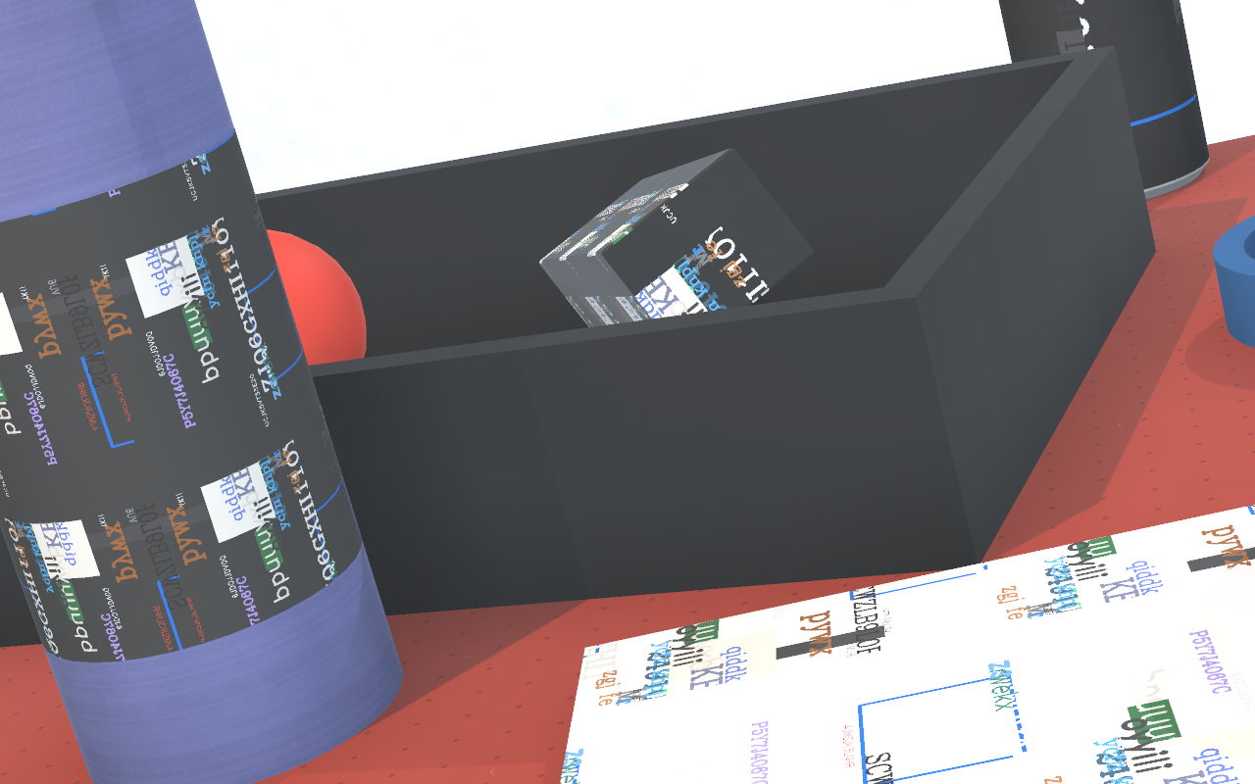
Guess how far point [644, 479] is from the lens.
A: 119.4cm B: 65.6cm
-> B
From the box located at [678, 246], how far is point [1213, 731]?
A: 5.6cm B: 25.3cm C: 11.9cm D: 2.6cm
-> B
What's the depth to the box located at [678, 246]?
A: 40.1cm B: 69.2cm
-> B
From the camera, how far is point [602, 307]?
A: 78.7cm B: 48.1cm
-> A
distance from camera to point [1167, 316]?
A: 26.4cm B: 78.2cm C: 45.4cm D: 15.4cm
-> B
